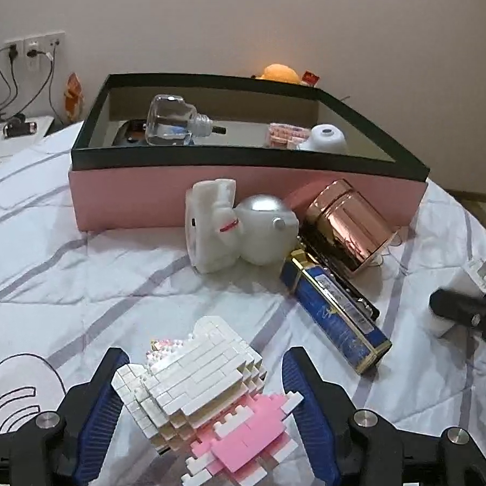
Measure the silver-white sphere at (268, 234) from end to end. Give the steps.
Physical size ≈ 4.0 cm
Endpoints: (264, 194), (272, 264)
Size in the image = sqrt((272 - 264)^2 + (264 - 194)^2) = 70 px
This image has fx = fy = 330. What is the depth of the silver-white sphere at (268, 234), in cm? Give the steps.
Depth = focal length * physical size / size in the image = 330 * 4.0 / 70 = 18.9 cm
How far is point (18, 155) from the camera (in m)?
0.29
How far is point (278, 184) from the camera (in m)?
0.21
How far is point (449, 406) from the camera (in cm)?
13.1
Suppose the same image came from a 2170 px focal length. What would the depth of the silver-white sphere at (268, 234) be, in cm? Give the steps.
Depth = focal length * physical size / size in the image = 2170 * 4.0 / 70 = 124.0 cm
